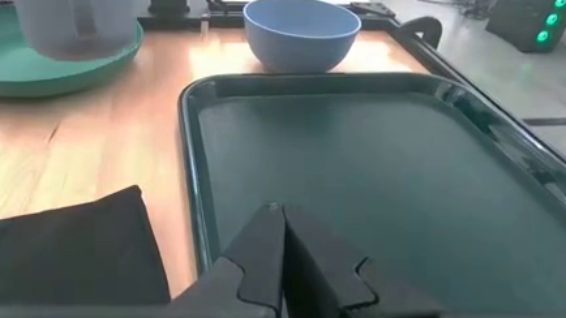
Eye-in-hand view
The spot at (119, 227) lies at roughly 30.5 centimetres from the camera.
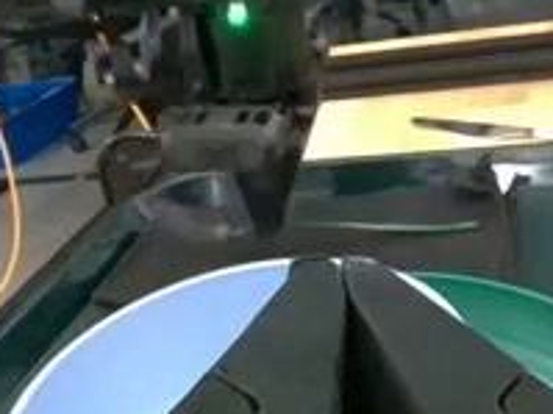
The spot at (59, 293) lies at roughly 53.1 centimetres from the camera.
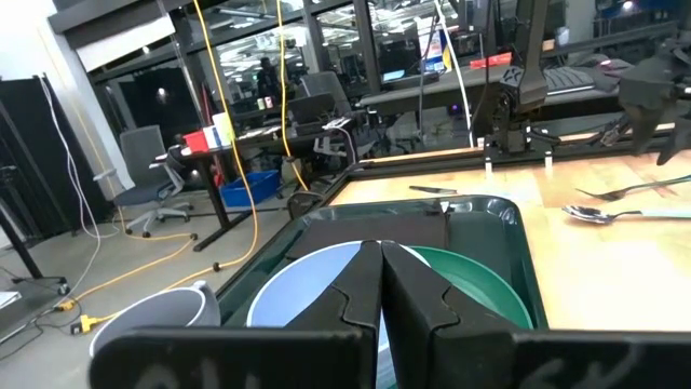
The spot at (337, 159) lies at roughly 341.9 centimetres from the camera.
